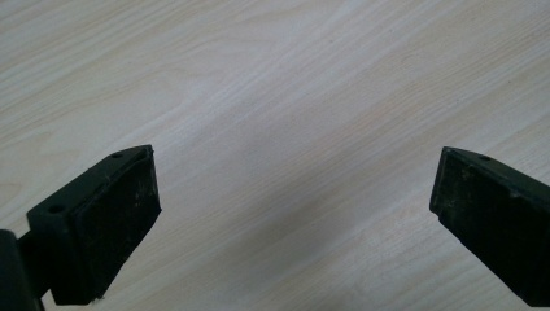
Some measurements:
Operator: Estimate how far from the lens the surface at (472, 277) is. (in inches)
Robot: 6.1 inches
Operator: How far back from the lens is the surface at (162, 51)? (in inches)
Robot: 7.5 inches
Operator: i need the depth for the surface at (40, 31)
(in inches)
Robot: 7.8 inches
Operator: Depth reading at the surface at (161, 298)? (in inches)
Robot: 6.3 inches
